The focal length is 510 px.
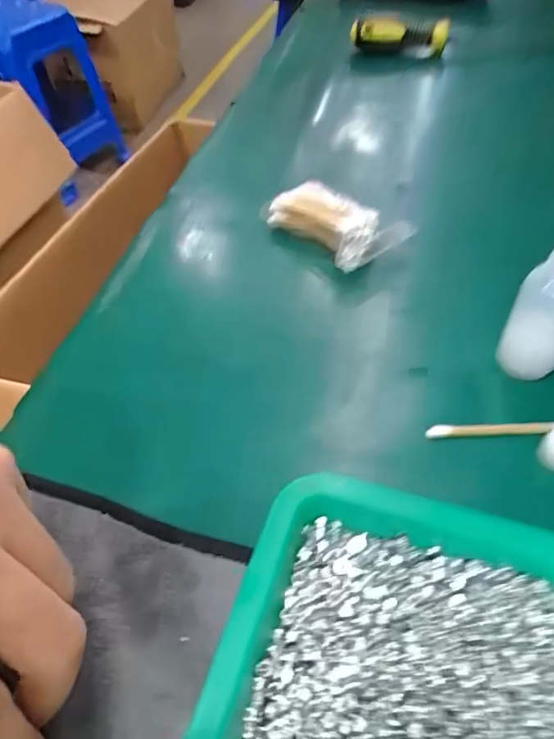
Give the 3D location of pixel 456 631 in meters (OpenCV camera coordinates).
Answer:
(0.066, 0.096, 0.188)

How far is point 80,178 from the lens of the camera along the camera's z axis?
1.573 metres

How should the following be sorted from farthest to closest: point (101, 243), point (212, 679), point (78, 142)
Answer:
1. point (78, 142)
2. point (101, 243)
3. point (212, 679)

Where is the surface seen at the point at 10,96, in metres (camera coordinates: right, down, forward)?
(-0.539, -0.552, 1.040)

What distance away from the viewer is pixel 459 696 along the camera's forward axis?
177mm

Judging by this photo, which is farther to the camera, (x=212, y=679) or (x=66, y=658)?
(x=212, y=679)

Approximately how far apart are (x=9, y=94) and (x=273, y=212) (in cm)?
97.2

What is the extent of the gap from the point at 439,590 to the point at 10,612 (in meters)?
0.147

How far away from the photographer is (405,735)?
0.171m

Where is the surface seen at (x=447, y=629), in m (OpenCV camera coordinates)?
(0.062, 0.096, 0.189)

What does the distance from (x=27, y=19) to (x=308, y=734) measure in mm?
1754

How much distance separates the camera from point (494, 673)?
18.1 cm

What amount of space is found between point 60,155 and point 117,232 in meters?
0.236

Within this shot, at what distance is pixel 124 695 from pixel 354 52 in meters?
0.631

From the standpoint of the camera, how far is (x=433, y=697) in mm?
177

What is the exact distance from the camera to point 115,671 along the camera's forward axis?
7.54 inches

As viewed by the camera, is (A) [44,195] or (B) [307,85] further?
(A) [44,195]

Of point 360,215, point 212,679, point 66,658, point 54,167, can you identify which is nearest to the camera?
point 66,658

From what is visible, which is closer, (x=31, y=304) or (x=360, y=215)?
(x=360, y=215)

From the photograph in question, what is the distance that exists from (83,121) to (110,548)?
5.607 feet

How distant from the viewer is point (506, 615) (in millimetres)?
190

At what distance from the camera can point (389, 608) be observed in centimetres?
19.3

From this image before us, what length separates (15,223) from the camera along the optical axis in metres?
1.312
